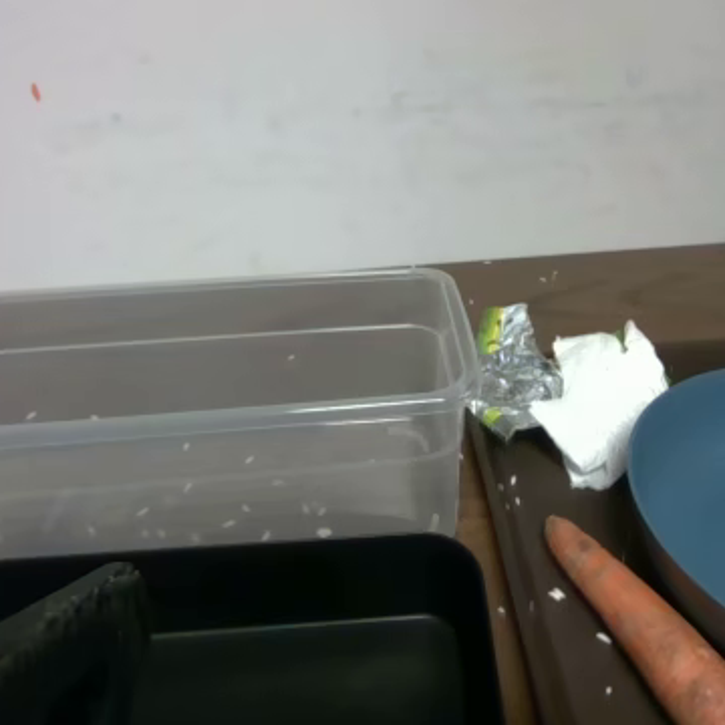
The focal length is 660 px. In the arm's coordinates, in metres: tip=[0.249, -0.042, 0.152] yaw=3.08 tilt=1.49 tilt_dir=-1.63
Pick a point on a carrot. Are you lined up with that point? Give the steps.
Carrot: at (647, 625)
Where the gripper would land if it went straight down: below the image
Error right in the image ≈ 0.074 m
Error up in the image ≈ 0.099 m
Image right, in the arm's axes = (cos(yaw), sin(yaw)) = (cos(3.08), sin(3.08)) = (-0.998, 0.062)
Image up, in the arm's axes = (-sin(yaw), cos(yaw)) = (-0.062, -0.998)
Move = error right · image right + error up · image up = 0.074 · (-0.998, 0.062) + 0.099 · (-0.062, -0.998) = (-0.080, -0.094) m
Goal = tip + move = (0.249, -0.042) + (-0.080, -0.094) = (0.169, -0.136) m
Distance to move = √((-0.080)² + (-0.094)²) = 0.123 m
Lined up (within 0.02 m)? 0.123 ≥ 0.02, so no
